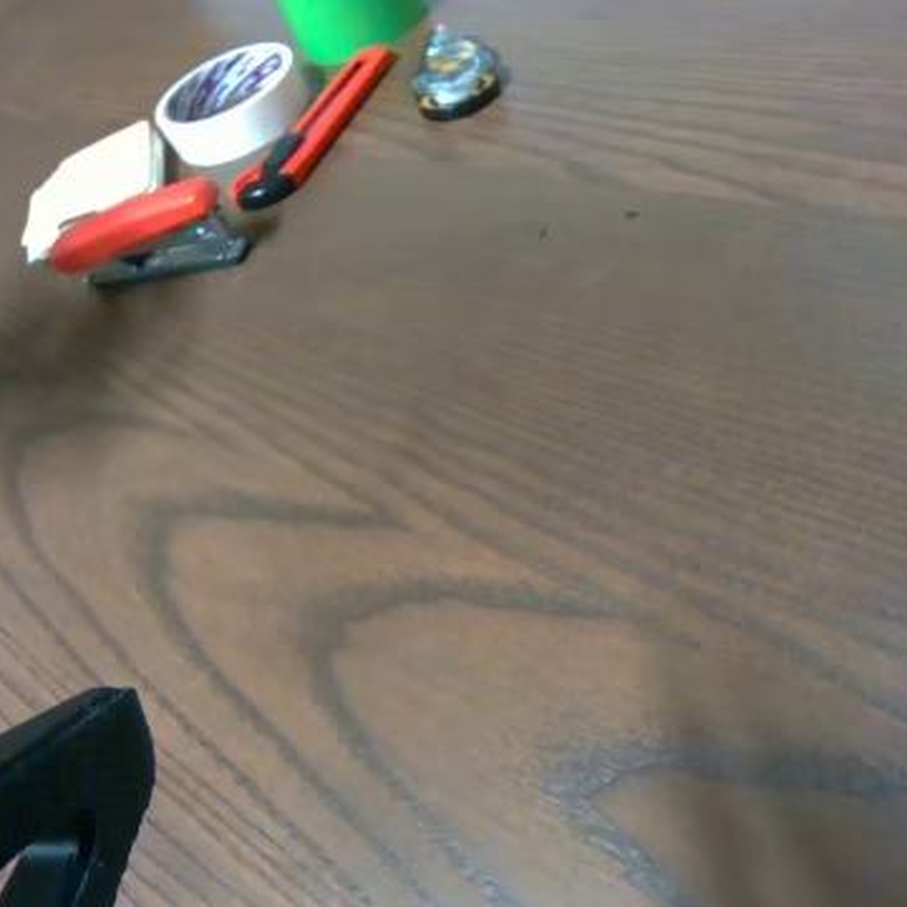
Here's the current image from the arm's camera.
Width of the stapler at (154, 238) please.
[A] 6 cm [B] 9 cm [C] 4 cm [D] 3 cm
C
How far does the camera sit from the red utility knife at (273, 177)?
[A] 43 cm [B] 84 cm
A
